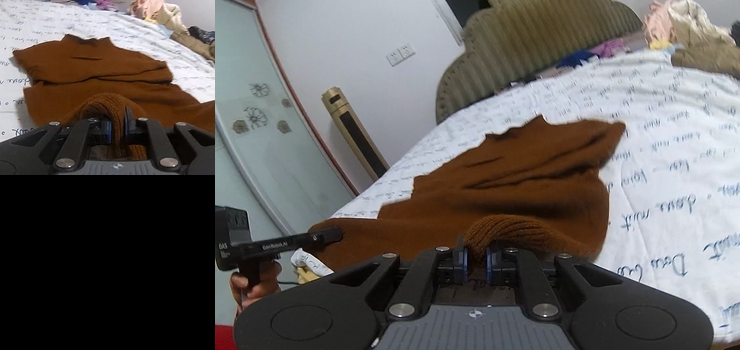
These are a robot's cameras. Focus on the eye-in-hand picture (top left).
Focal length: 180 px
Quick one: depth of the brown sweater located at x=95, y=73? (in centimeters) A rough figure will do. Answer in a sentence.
The camera sees the brown sweater located at x=95, y=73 at a depth of 43 centimeters.

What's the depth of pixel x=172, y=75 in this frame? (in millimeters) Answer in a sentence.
Pixel x=172, y=75 is at a depth of 520 millimeters.

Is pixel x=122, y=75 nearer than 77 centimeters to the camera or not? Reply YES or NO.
YES

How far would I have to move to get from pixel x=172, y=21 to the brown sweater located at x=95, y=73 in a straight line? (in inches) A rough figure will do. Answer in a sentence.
The Euclidean distance from pixel x=172, y=21 to the brown sweater located at x=95, y=73 measures 38 inches.

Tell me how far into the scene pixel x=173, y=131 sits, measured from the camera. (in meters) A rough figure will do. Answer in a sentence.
Relative to the camera, pixel x=173, y=131 sits at a depth of 0.09 meters.

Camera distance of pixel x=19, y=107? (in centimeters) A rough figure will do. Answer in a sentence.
Measured from the camera, pixel x=19, y=107 is 27 centimeters away.

